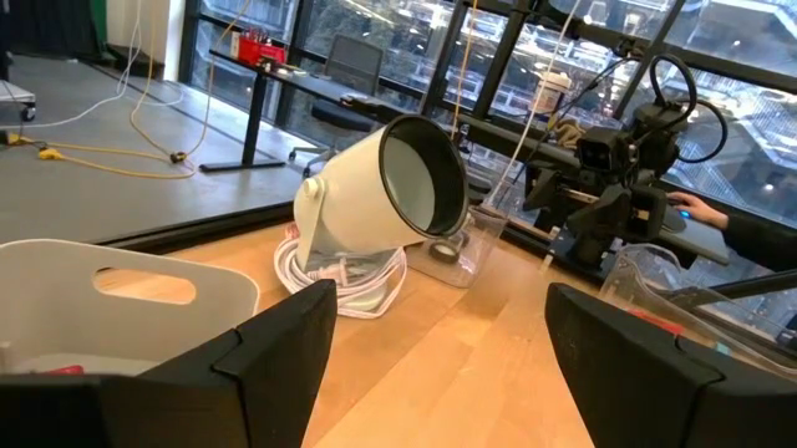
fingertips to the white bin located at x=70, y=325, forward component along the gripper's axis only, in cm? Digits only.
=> 11.5
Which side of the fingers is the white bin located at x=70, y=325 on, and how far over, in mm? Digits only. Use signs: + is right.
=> -217
